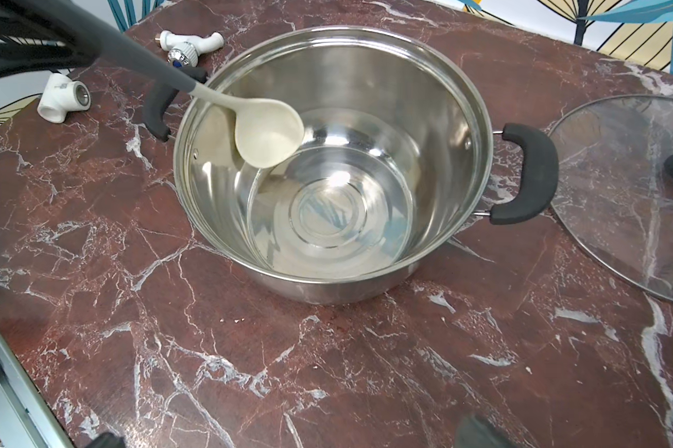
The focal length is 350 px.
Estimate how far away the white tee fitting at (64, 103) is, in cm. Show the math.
Physical size ≈ 6.5 cm
Edge pixels: (56, 123), (74, 81)
Size in the image = sqrt((74 - 56)^2 + (123 - 81)^2) = 46 px
Distance = focal length * physical size / size in the image = 350 * 6.5 / 46 = 49.5 cm
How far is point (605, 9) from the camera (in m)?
0.444
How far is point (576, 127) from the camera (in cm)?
40.0
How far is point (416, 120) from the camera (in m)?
0.342
